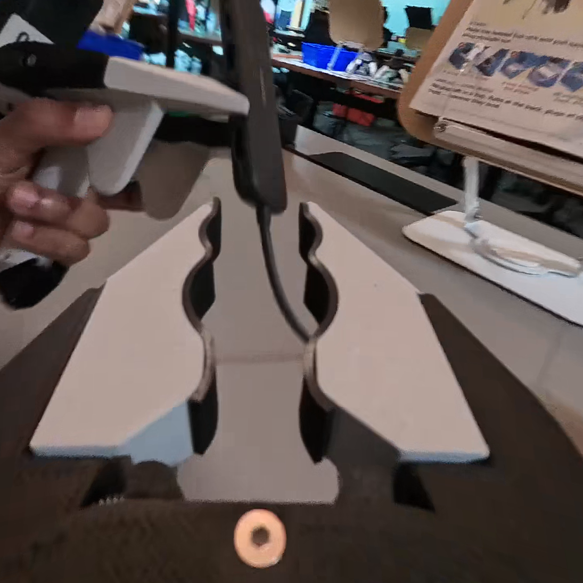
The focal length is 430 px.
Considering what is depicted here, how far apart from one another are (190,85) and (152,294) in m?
0.117

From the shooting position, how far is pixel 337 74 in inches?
81.33

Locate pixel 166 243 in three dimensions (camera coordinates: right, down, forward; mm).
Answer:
(-32, -13, 107)

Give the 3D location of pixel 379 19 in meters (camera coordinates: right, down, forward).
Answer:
(0.396, -1.249, 1.844)

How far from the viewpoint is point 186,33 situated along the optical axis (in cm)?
276.5

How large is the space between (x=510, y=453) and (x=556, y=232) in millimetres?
695

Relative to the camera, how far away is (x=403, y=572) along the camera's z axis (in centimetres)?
5.2

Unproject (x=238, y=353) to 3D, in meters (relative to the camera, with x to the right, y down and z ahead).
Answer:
(-0.039, 0.041, 0.312)

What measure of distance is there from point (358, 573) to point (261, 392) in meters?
0.241

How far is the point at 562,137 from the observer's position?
0.381 metres

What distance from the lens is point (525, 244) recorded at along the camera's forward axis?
57.6 centimetres

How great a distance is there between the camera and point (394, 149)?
139.96 inches

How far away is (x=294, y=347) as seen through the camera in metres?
0.331

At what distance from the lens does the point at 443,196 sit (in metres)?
0.693

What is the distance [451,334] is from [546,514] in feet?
0.106

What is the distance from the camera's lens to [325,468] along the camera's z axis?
0.254m
